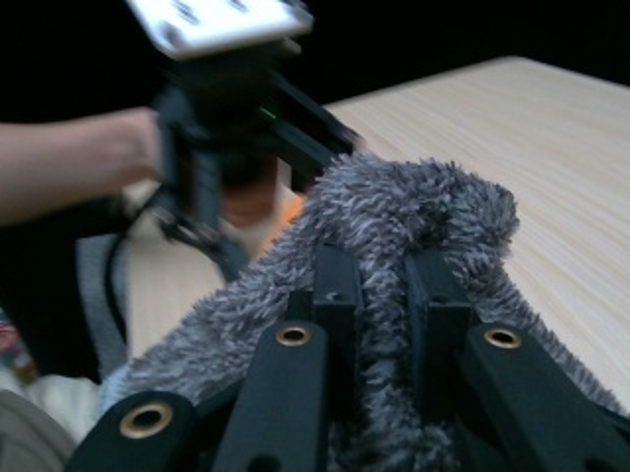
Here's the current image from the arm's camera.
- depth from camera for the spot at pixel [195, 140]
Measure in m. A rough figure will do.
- 0.21 meters.
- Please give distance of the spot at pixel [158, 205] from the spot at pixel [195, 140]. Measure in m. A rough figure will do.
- 0.04 meters.
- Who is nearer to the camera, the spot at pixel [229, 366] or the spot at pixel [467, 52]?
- The spot at pixel [229, 366].
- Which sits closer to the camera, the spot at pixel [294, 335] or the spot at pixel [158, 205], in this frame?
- The spot at pixel [294, 335].
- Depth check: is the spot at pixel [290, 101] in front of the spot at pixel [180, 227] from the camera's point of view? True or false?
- False.
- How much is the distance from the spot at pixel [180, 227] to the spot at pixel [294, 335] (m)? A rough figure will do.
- 0.14 meters.
